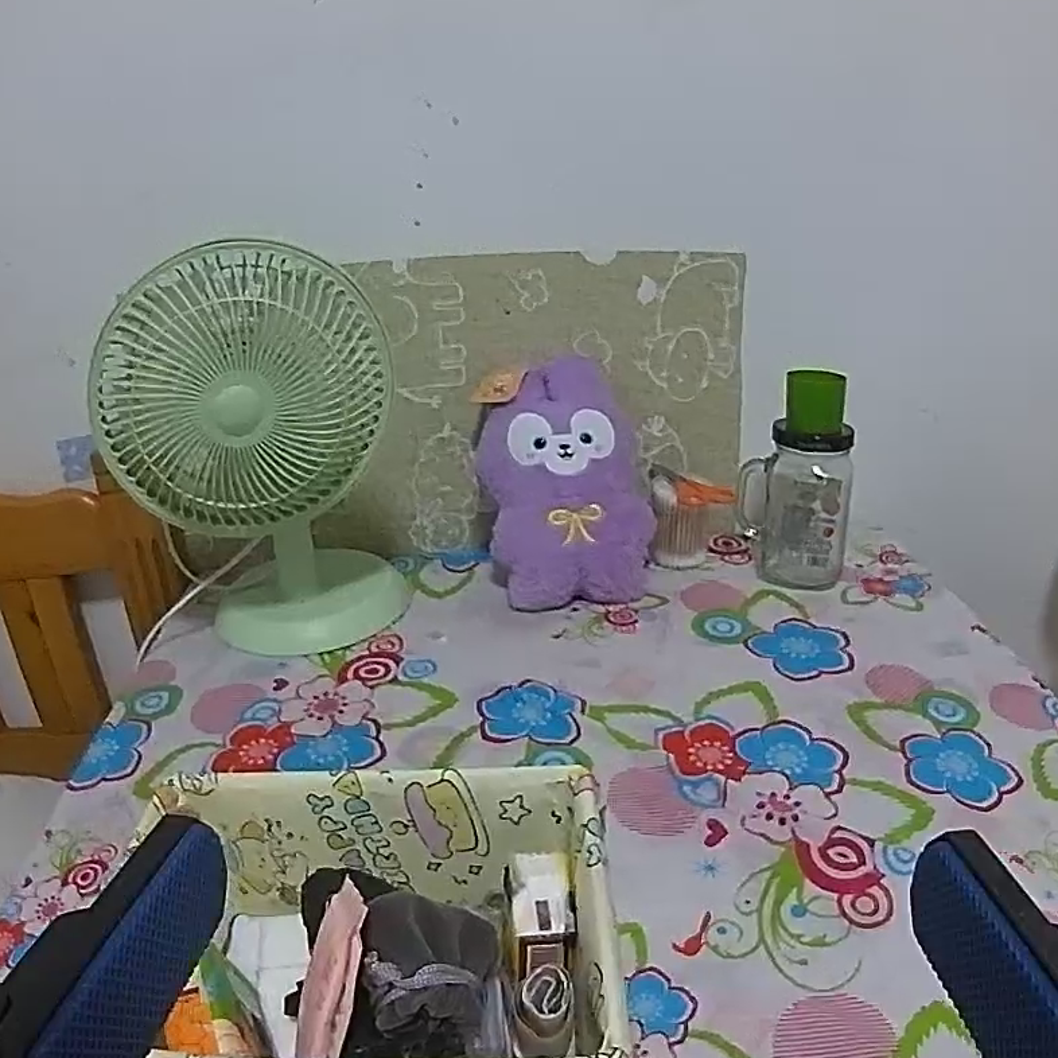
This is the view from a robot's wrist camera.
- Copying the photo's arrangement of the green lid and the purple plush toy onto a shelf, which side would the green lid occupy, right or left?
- right
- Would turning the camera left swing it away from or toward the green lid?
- away from
